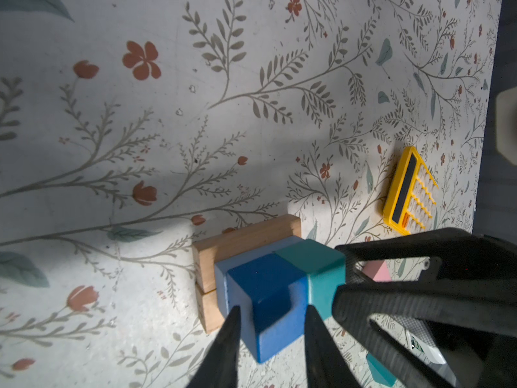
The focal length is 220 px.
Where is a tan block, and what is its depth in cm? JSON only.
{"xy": [217, 248], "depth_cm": 12.5}
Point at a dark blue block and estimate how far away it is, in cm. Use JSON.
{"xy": [266, 284], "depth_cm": 10.0}
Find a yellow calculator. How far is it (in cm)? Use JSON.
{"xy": [409, 212], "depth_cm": 25.7}
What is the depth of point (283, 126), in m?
0.158
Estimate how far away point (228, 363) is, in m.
0.068
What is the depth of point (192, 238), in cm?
13.0
